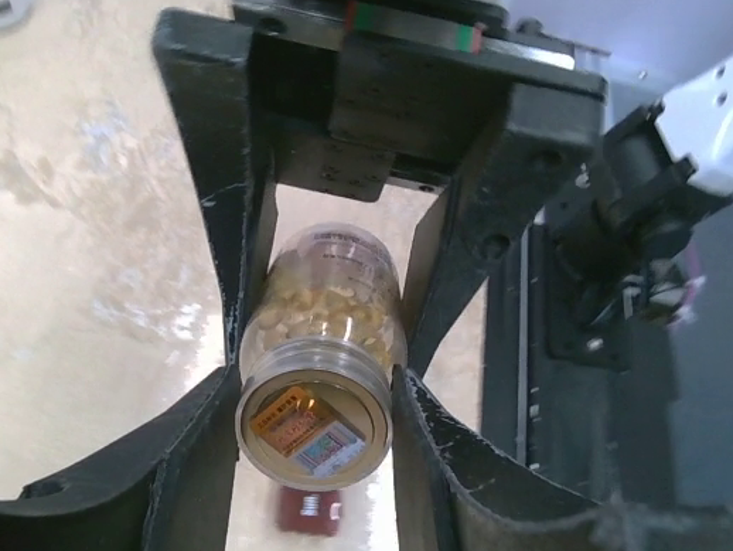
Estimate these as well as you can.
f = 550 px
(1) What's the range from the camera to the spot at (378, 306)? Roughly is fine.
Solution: 167 millimetres
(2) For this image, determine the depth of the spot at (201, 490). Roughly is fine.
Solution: 98 millimetres
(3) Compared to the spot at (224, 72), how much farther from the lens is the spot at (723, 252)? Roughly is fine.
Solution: 413 millimetres
